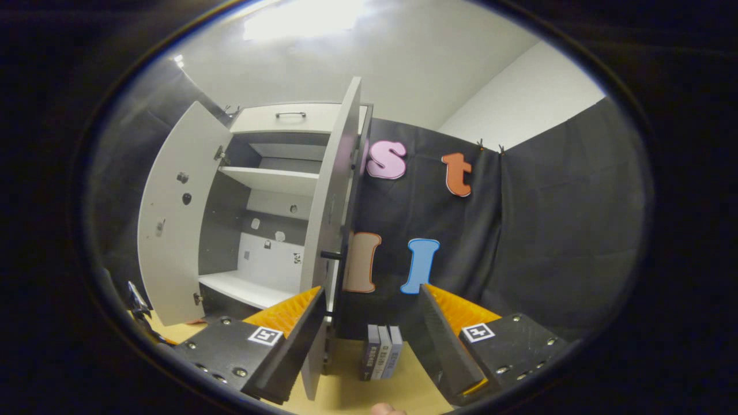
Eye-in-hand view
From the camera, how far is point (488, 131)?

43.1 inches.

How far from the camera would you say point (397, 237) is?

32.4 inches.

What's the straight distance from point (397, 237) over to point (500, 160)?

33.8 inches.

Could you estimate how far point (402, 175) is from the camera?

33.9 inches.

